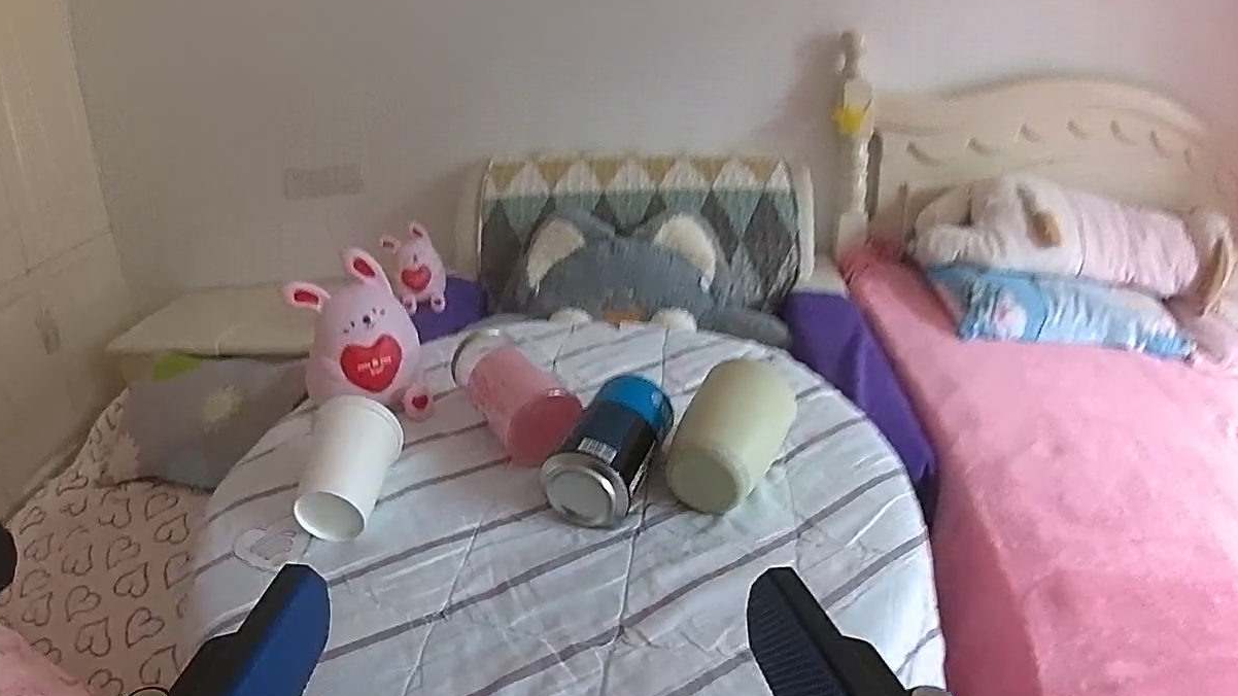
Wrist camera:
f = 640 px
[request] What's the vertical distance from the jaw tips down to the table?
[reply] 19.8 cm
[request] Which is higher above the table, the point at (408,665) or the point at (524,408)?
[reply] the point at (524,408)
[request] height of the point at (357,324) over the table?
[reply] 8.6 cm
